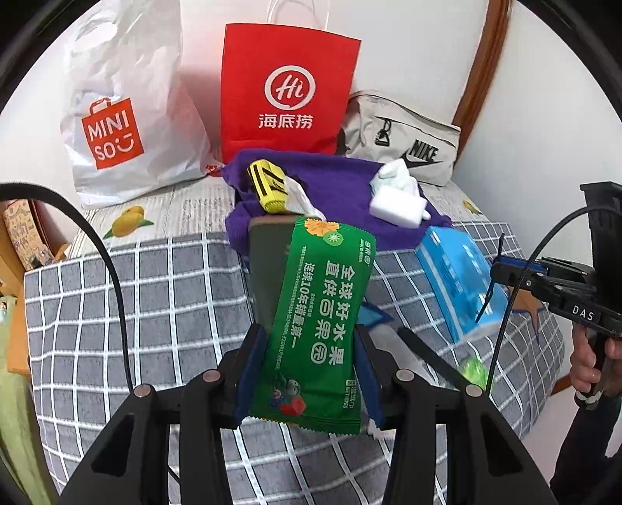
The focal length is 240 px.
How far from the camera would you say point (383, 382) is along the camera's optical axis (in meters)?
0.075

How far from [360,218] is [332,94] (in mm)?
237

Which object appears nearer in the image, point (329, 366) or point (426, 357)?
point (329, 366)

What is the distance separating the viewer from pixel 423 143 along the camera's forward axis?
438 mm

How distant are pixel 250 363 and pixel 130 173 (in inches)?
13.28

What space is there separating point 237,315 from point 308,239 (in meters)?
0.128

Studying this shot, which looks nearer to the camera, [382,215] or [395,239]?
[395,239]

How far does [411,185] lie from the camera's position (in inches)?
14.71

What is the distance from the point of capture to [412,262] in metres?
0.327

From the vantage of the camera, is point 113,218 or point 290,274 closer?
point 290,274

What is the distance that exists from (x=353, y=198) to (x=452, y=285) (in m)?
0.219

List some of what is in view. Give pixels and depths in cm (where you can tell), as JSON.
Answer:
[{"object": "white MINISO plastic bag", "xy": [117, 128]}, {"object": "red paper bag", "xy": [288, 89], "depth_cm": 31.4}]

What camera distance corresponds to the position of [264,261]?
20.2 cm

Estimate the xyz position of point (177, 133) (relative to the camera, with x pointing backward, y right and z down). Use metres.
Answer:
(-0.262, -0.185, -0.193)

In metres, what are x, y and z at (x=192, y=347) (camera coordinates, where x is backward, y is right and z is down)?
(-0.200, -0.109, 0.073)

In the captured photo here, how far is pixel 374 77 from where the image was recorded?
1.411ft

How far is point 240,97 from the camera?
12.02 inches

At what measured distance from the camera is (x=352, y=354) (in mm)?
112
